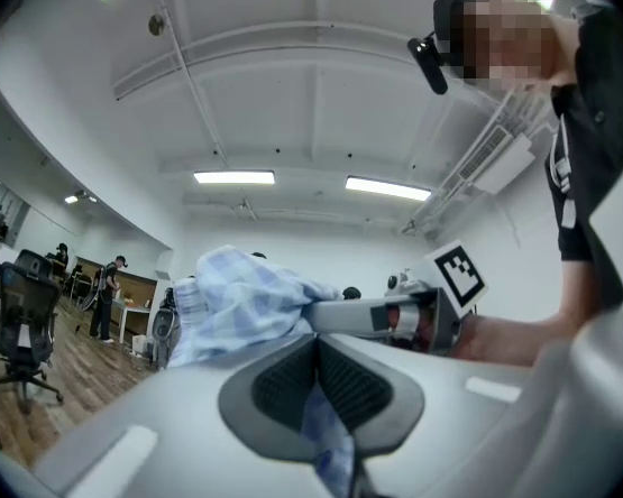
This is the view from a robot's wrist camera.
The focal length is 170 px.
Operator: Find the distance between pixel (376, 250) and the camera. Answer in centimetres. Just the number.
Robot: 330.7
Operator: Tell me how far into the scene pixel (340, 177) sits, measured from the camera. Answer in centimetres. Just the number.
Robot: 240.4
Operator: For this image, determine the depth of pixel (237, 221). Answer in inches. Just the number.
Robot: 138.8
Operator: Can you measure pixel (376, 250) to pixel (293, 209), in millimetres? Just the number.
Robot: 1850
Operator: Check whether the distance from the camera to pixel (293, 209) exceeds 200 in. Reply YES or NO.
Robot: NO
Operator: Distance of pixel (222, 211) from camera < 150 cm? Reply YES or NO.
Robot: NO
